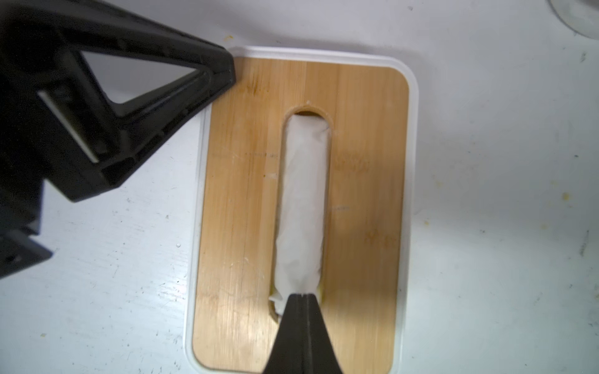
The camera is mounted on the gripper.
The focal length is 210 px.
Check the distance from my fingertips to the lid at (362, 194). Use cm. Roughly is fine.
6
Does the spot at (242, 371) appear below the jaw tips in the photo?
yes
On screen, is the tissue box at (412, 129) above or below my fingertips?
above
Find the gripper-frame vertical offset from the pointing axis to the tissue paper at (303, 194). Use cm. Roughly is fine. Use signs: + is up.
3
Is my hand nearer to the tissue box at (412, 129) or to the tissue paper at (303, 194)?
tissue paper
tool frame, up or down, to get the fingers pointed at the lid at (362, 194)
up
